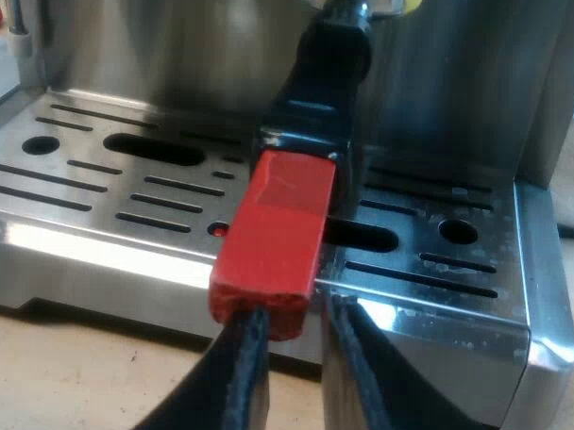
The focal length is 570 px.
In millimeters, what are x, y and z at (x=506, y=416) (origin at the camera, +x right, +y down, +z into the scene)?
(89, 82, 233)

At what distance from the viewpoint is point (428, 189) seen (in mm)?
309

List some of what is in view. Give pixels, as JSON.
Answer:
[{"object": "slotted drip tray", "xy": [125, 190]}]

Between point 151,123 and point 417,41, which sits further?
point 151,123

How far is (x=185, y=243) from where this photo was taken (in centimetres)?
26.3

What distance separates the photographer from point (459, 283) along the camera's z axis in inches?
9.86

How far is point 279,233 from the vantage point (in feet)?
0.444

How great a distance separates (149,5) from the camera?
0.305 m

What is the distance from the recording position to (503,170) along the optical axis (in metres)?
0.326

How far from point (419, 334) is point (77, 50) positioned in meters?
0.241

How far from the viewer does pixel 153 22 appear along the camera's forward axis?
31.1 cm

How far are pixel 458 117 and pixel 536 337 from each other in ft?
0.436

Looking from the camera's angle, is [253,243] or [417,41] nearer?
[253,243]

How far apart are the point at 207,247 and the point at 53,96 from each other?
15.8 centimetres

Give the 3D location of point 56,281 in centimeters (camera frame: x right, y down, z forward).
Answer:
(-10.2, 3.0, 25.9)

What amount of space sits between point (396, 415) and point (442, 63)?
0.255 meters

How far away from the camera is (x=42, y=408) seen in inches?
10.41

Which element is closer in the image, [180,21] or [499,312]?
[499,312]
